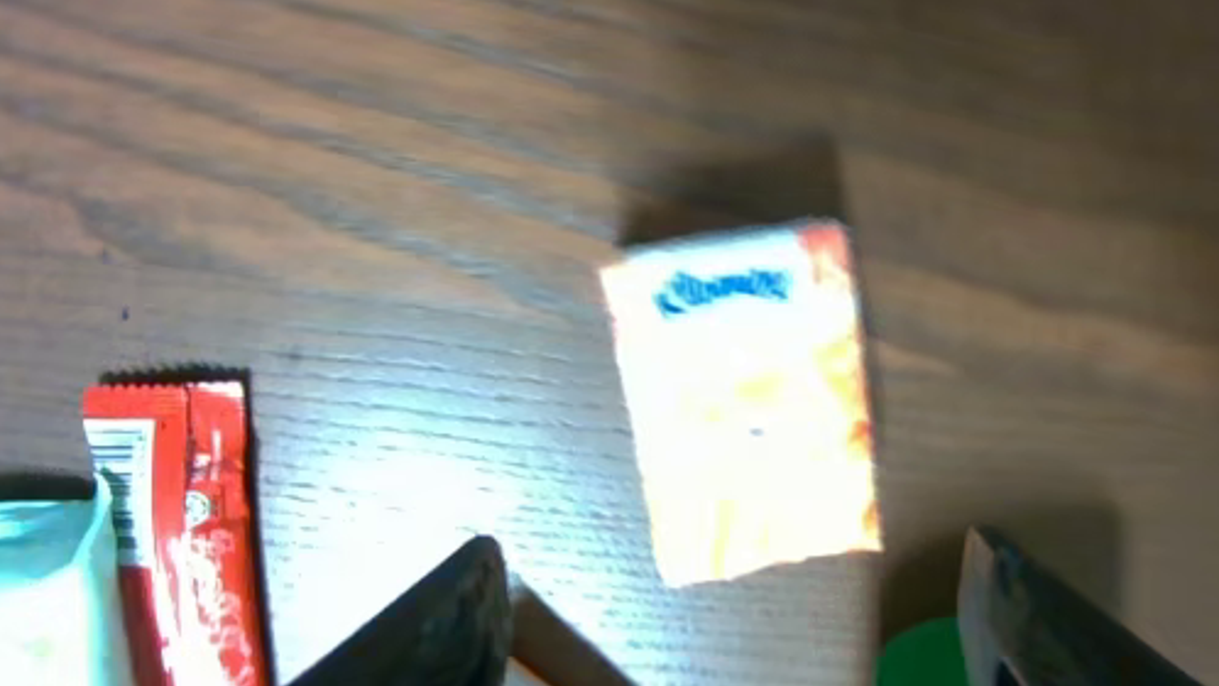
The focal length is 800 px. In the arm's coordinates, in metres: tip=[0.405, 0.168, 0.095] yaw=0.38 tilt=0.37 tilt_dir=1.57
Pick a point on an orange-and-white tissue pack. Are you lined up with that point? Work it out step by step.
Orange-and-white tissue pack: at (738, 300)
Where the gripper would land: (673, 444)
Offset right in the image: about 0.014 m
Offset up in the image: about 0.031 m
Image right, in the arm's axes = (cos(yaw), sin(yaw)) = (cos(0.38), sin(0.38)) = (0.929, 0.371)
Image up, in the arm's axes = (-sin(yaw), cos(yaw)) = (-0.371, 0.929)
Move = offset right * image right + offset up * image up = 0.014 * (0.929, 0.371) + 0.031 * (-0.371, 0.929) = (0.002, 0.034) m
Target = tip + move = (0.405, 0.168) + (0.002, 0.034) = (0.407, 0.202) m
Length of the move = sqrt(0.002^2 + 0.034^2) = 0.034 m
Lined up (within 0.02 m)? 0.034 >= 0.02, so no
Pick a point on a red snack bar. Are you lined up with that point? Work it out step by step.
Red snack bar: at (167, 432)
Where the gripper would land: (673, 444)
Offset right in the image: about -0.111 m
Offset up in the image: about 0.000 m
Image right, in the arm's axes = (cos(yaw), sin(yaw)) = (cos(0.38), sin(0.38)) = (0.929, 0.371)
Image up, in the arm's axes = (-sin(yaw), cos(yaw)) = (-0.371, 0.929)
Move = offset right * image right + offset up * image up = -0.111 * (0.929, 0.371) + 0.000 * (-0.371, 0.929) = (-0.103, -0.041) m
Target = tip + move = (0.405, 0.168) + (-0.103, -0.041) = (0.302, 0.127) m
Length of the move = sqrt((-0.103)^2 + (-0.041)^2) = 0.111 m
Lined up (within 0.02 m)? 0.111 >= 0.02, so no
